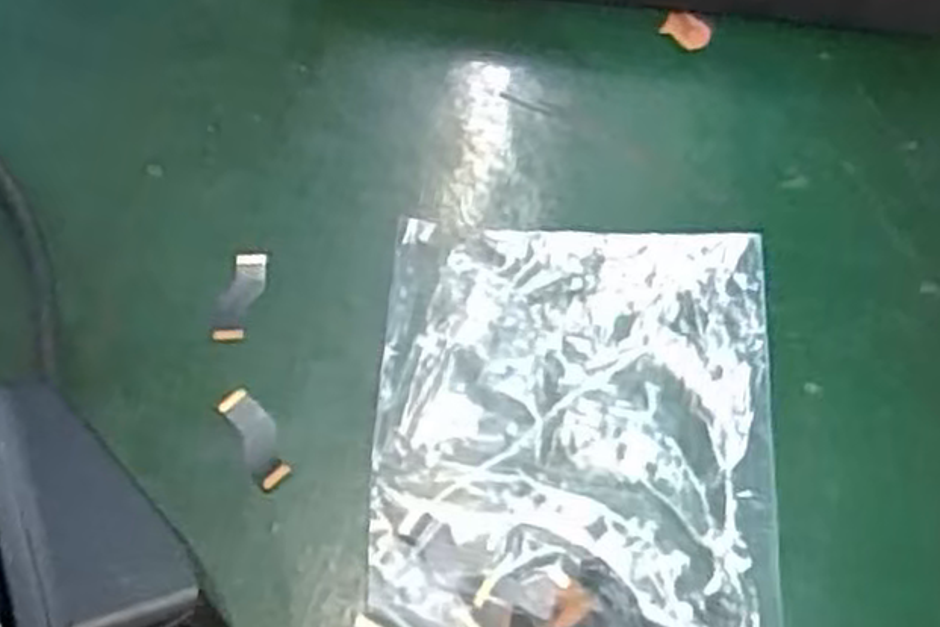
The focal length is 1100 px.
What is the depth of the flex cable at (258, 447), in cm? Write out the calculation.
Opposite edges: (230, 391), (281, 486)
True size ≈ 2.7 cm
Apparent size = √((281 − 230)² + (486 − 391)²) = 108 px
Depth = focal length × true size ÷ apparent size = 1100 × 2.7 ÷ 108 = 27.5 cm
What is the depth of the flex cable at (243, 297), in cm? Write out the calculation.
Opposite edges: (258, 252), (222, 343)
True size ≈ 2.6 cm
Apparent size = √((258 − 222)² + (343 − 252)²) = 98 px
Depth = focal length × true size ÷ apparent size = 1100 × 2.6 ÷ 98 = 29.2 cm
